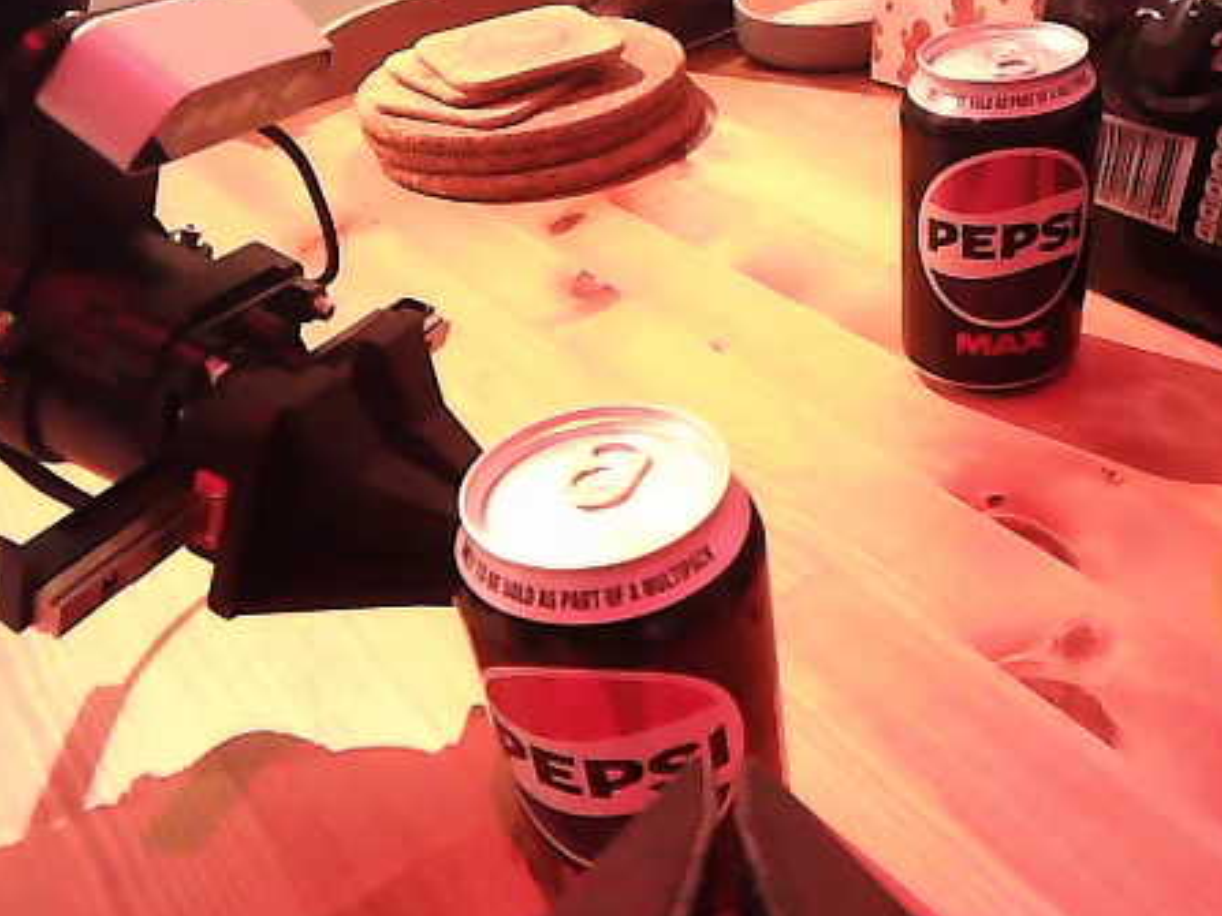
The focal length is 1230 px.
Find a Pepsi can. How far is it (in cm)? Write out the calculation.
Position in the image: (611, 545)
Edges: (478, 667), (767, 584)
Size in the image = √((767 - 478)² + (667 - 584)²) = 301 px
Real size ≈ 5.9 cm
Distance from the camera = focal length × real size / size in the image = 1230 × 5.9 / 301 = 24.1 cm
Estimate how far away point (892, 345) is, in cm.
48.7
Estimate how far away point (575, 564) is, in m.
0.224
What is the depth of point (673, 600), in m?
0.230
